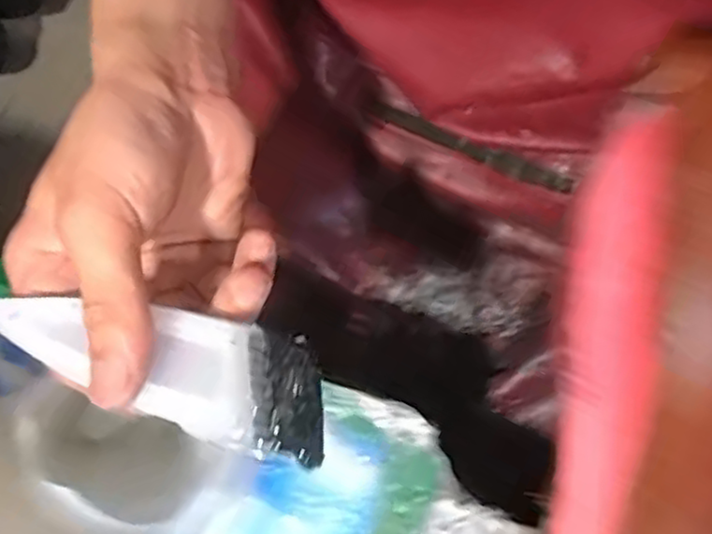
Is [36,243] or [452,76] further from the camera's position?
[452,76]

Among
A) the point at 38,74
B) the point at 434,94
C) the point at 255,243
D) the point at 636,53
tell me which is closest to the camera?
the point at 255,243

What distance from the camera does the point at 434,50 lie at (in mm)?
383

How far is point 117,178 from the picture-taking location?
247 mm

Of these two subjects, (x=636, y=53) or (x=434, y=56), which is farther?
(x=434, y=56)

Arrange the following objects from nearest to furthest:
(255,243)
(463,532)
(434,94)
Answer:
(255,243)
(463,532)
(434,94)

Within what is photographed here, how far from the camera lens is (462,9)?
0.358m

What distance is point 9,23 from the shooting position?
1263mm

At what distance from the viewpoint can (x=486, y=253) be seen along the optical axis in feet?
1.694

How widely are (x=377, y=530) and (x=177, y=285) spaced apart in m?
0.167

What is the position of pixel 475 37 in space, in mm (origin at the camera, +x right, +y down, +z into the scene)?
(64, -123, 369)

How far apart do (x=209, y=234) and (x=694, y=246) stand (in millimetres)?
190

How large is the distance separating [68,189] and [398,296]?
305mm

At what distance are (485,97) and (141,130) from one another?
0.691 feet

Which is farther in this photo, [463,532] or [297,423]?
[463,532]

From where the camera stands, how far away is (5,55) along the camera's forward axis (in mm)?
1275

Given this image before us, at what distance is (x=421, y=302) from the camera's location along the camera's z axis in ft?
1.691

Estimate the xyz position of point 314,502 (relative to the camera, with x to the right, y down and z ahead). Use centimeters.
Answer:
(-2.1, 12.1, 37.0)

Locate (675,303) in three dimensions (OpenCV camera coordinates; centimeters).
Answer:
(10.3, 1.2, 22.3)

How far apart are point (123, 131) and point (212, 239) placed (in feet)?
0.219

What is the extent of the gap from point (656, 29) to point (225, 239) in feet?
0.725

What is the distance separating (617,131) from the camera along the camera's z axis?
261mm

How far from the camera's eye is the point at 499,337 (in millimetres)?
533
